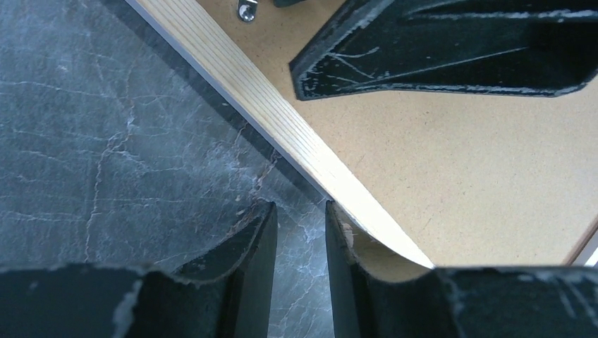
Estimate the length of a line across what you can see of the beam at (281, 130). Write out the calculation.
Physical size ~ 1.7 cm
Opposite edges: (270, 142), (298, 114)
Apparent size = sqrt((298 - 270)**2 + (142 - 114)**2) = 40 px
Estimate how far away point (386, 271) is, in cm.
6.8
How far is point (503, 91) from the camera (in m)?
0.088
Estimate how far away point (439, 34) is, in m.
0.082
